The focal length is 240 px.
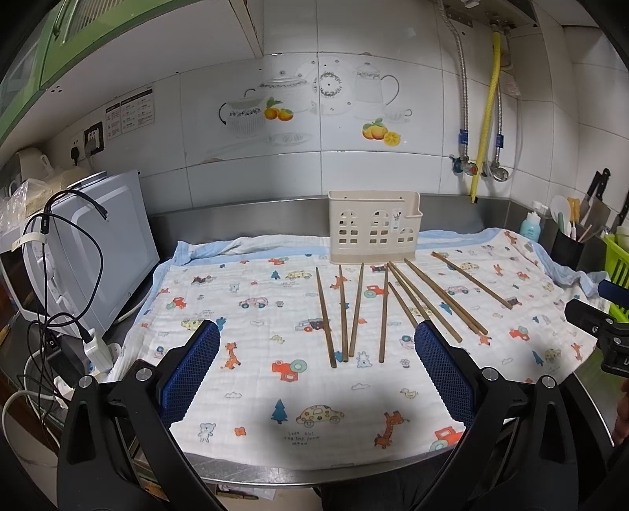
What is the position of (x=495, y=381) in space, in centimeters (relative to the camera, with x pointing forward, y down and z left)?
(5.6, 4.3, -6.0)

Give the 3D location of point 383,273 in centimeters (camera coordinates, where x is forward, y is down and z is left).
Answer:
(47.2, 3.9, -13.2)

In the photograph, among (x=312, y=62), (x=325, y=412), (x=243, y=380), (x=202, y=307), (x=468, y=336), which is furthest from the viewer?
(x=312, y=62)

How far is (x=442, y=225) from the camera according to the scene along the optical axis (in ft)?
2.049

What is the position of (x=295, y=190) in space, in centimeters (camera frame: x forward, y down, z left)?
(57.0, -15.3, 5.3)

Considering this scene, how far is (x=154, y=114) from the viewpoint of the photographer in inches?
16.72

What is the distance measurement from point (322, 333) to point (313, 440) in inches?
6.45

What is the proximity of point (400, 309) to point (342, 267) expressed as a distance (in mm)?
163

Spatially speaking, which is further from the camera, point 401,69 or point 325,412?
point 401,69

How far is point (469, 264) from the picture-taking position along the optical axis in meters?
0.478

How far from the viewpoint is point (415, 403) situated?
226 millimetres

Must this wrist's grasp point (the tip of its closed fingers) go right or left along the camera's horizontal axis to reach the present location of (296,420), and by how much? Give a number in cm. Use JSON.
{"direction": "left", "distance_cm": 2.3}

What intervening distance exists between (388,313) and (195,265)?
1.419ft

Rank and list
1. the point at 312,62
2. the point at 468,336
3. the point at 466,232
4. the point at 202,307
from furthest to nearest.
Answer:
the point at 466,232
the point at 312,62
the point at 202,307
the point at 468,336

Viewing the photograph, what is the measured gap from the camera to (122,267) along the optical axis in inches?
14.64

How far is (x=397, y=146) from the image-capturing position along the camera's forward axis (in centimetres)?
53.9

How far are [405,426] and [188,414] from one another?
250 mm

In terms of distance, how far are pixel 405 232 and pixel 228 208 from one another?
0.402 metres

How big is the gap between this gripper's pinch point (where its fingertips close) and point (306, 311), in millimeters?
261

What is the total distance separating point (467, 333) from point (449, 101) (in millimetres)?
572

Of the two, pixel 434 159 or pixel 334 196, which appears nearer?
pixel 334 196

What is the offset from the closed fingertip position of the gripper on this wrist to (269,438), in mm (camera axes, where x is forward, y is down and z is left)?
(67, 160, 50)

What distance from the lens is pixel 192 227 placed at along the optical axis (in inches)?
21.68

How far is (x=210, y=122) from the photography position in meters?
0.463

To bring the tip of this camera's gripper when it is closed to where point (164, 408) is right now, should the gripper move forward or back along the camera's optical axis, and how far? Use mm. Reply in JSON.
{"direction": "back", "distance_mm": 77}

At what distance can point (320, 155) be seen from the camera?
1.756 ft

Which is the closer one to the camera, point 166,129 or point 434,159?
point 166,129
